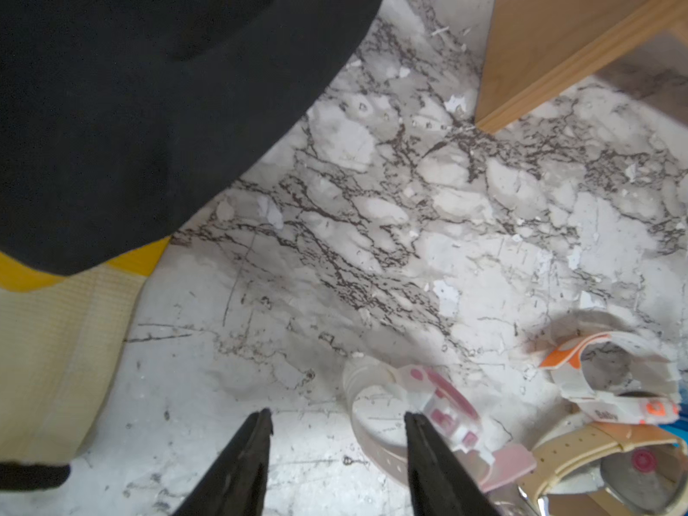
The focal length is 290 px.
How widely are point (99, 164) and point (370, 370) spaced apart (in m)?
0.116

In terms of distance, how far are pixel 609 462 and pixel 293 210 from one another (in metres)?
0.201

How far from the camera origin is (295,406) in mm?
118

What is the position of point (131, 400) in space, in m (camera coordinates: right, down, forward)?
(-0.078, 0.049, 0.103)

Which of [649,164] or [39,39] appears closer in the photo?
[39,39]

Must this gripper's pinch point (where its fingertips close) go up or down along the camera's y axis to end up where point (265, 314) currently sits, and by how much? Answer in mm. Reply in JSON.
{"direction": "up", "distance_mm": 30}

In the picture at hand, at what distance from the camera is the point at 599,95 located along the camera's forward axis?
6.81 inches

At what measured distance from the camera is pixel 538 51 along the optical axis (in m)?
0.119

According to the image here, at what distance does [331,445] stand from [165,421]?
0.217 feet

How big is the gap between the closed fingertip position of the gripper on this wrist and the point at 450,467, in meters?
0.039

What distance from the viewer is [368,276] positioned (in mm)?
130

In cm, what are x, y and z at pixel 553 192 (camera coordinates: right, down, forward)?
(11.3, -3.3, 16.0)

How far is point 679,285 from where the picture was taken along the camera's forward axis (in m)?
0.182

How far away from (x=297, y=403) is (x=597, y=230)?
7.19 inches

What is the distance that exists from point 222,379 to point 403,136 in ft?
0.418

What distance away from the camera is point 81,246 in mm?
83

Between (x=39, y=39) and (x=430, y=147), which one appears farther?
(x=430, y=147)

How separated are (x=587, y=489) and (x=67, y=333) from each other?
250mm

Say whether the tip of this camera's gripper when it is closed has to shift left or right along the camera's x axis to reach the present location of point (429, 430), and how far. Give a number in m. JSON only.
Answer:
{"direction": "right", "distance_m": 0.026}

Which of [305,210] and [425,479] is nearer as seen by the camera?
[425,479]

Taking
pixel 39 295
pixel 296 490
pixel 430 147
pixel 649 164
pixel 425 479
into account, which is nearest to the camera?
pixel 425 479

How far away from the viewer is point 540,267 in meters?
0.155

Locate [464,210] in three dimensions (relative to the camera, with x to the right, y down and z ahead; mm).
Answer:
(59, -22, 145)

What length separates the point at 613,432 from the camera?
0.455 feet

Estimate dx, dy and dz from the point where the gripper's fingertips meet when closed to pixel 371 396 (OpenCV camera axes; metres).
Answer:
(0.015, 0.005, 0.032)

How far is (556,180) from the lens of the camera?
0.161m

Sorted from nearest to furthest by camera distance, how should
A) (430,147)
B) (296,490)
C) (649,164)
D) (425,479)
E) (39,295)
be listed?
(425,479), (39,295), (296,490), (430,147), (649,164)
